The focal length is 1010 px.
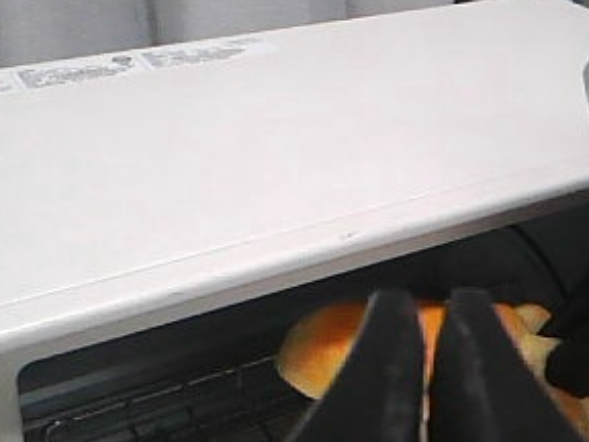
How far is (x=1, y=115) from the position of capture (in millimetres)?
399

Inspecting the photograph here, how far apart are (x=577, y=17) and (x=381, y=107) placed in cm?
16.8

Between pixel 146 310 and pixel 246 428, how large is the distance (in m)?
0.24

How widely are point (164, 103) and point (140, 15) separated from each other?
0.27 meters

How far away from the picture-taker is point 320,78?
0.43m

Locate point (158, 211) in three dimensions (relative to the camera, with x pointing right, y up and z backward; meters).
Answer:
(-0.042, 0.003, -0.328)

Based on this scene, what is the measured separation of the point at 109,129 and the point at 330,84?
94mm

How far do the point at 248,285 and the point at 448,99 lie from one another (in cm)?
14.9

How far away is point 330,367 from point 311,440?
36.7 centimetres

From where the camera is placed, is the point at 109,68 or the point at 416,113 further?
the point at 109,68

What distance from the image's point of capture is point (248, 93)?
0.42 meters

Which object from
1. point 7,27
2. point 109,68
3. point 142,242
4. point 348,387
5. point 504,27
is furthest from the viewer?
point 7,27

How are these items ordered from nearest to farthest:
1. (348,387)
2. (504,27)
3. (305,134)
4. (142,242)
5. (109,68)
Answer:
(348,387) → (142,242) → (305,134) → (109,68) → (504,27)

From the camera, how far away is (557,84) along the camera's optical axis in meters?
0.42

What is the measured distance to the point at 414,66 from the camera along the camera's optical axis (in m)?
0.45

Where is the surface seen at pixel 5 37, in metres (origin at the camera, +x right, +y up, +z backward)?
(-0.165, 0.107, -0.602)

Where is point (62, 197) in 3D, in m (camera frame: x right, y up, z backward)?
(-0.073, 0.008, -0.338)

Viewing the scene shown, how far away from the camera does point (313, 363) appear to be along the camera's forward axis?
1.478 ft

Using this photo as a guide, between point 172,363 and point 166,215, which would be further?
point 172,363

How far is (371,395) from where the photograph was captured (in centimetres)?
8.9

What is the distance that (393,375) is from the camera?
0.09m

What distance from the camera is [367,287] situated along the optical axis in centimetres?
49.8
